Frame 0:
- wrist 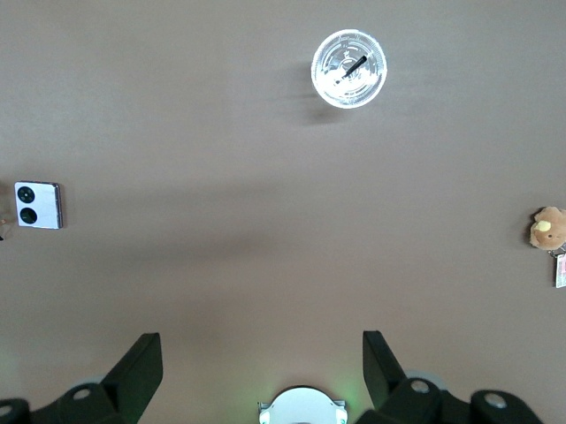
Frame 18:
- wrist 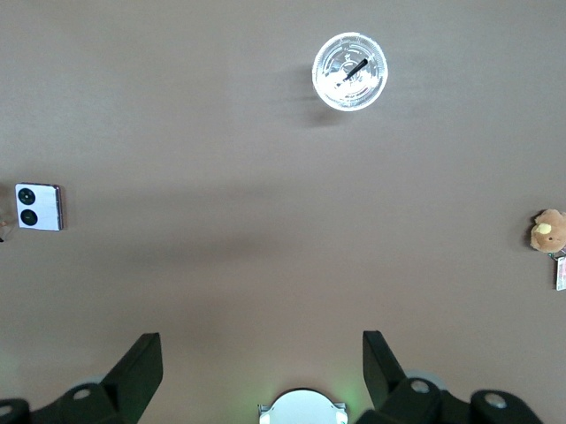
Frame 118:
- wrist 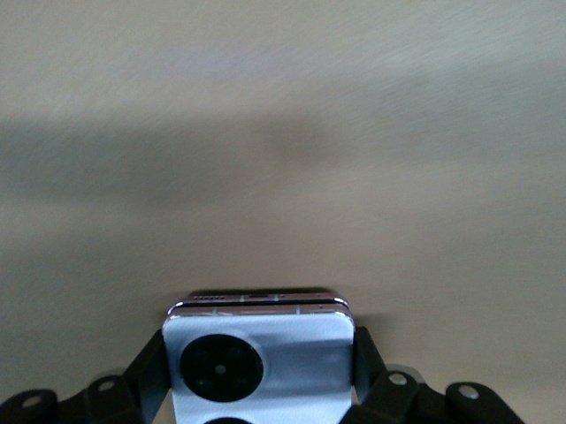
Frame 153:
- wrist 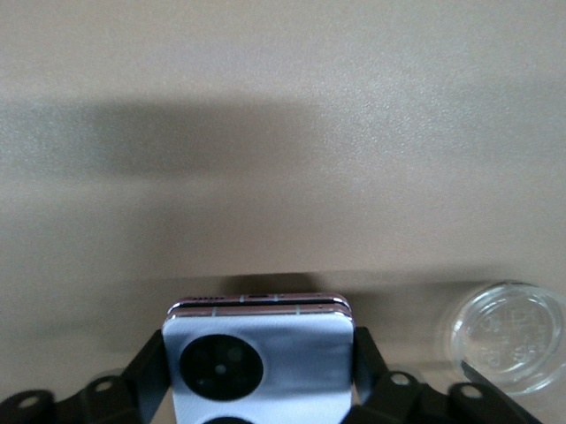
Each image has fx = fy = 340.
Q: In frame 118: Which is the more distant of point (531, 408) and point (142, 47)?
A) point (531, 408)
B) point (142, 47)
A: A
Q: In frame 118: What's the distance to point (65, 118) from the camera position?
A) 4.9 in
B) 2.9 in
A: A
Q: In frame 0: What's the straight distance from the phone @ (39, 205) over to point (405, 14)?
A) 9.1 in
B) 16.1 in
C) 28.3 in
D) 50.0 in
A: C
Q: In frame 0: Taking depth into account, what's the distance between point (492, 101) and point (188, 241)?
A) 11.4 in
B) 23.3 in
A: B
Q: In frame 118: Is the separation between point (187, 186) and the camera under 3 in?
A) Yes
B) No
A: B
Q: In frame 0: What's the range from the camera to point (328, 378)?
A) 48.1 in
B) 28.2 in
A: B
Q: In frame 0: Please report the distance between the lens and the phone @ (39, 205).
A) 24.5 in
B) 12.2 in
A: A
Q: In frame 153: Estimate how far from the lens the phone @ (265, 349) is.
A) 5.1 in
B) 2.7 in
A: A
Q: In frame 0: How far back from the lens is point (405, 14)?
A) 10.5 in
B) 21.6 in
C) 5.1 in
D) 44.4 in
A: B
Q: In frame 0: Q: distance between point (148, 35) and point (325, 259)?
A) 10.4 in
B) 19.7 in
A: B
